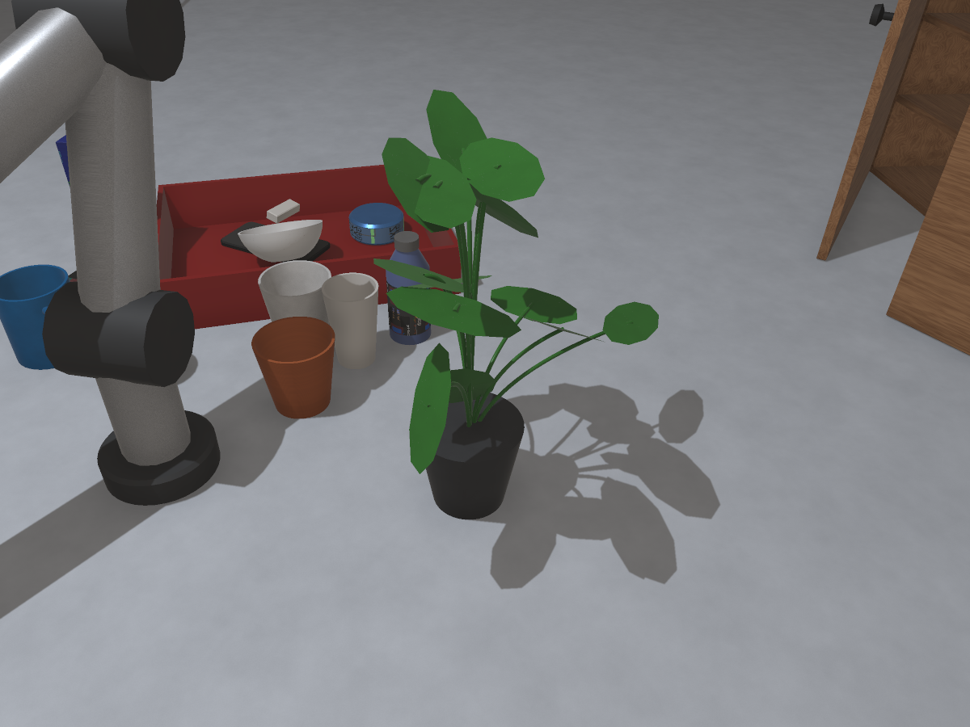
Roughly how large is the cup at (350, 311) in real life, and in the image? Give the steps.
Actual size: about 11.6 cm
Endpoints: (350, 273), (350, 368)
Apparent size = 368 - 273 = 95 px
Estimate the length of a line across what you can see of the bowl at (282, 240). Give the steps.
Actual size: about 10.1 cm
Endpoints: (246, 247), (319, 235)
Apparent size = sqrt((319 - 246)^2 + (247 - 235)^2) = 74 px
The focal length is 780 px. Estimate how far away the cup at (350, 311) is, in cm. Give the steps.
Distance from the camera = focal length * actual size / apparent size = 780 * 11.6 / 95 = 95.2 cm
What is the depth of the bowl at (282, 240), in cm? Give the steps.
Distance from the camera = focal length * actual size / apparent size = 780 * 10.1 / 74 = 106.5 cm
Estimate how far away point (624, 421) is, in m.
0.893
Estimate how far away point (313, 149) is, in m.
1.512
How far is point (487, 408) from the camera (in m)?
0.742
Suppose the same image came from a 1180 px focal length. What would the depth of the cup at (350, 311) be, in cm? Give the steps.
Distance from the camera = focal length * actual size / apparent size = 1180 * 11.6 / 95 = 144.1 cm
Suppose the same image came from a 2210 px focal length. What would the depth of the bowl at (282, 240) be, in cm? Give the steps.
Distance from the camera = focal length * actual size / apparent size = 2210 * 10.1 / 74 = 301.6 cm
